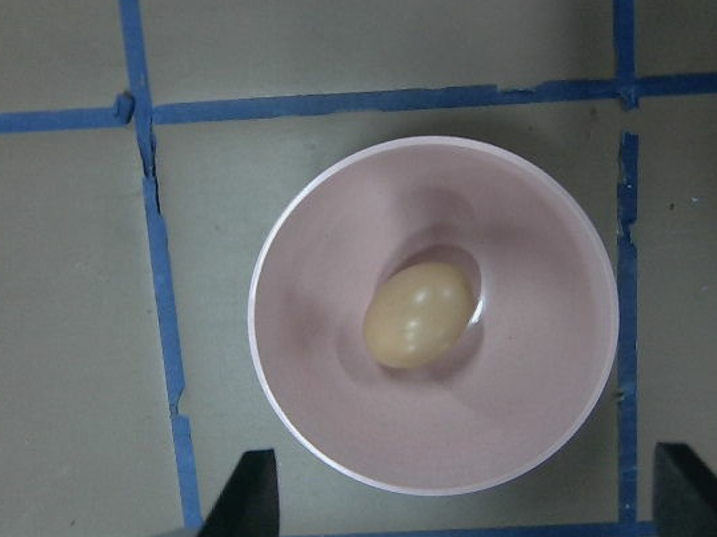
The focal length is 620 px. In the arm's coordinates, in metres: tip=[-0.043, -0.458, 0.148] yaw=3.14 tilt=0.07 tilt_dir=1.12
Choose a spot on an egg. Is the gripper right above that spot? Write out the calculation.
Egg: pixel (419, 312)
Spot straight below the gripper: (448, 323)
Error right in the image ≈ -0.013 m
Error up in the image ≈ 0.006 m
Image right, in the arm's axes = (cos(yaw), sin(yaw)) = (cos(3.14), sin(3.14)) = (-1.000, 0.002)
Image up, in the arm's axes = (-sin(yaw), cos(yaw)) = (-0.002, -1.000)
Move = error right × image right + error up × image up = -0.013 × (-1.000, 0.002) + 0.006 × (-0.002, -1.000) = (0.013, -0.006) m
Goal = tip + move = (-0.043, -0.458) + (0.013, -0.006) = (-0.030, -0.464) m
Distance to move = √(0.013² + (-0.006)²) = 0.014 m
Lined up (within 0.02 m)? 0.014 < 0.02, so yes
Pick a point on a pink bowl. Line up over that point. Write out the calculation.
Pink bowl: pixel (469, 420)
Spot straight below the gripper: (448, 323)
Error right in the image ≈ 0.011 m
Error up in the image ≈ -0.052 m
Image right, in the arm's axes = (cos(yaw), sin(yaw)) = (cos(3.14), sin(3.14)) = (-1.000, 0.002)
Image up, in the arm's axes = (-sin(yaw), cos(yaw)) = (-0.002, -1.000)
Move = error right × image right + error up × image up = 0.011 × (-1.000, 0.002) + (-0.052) × (-0.002, -1.000) = (-0.011, 0.052) m
Goal = tip + move = (-0.043, -0.458) + (-0.011, 0.052) = (-0.054, -0.406) m
Distance to move = √((-0.011)² + 0.052²) = 0.053 m
Lined up already (within 0.02 m)? 0.053 ≥ 0.02, so no
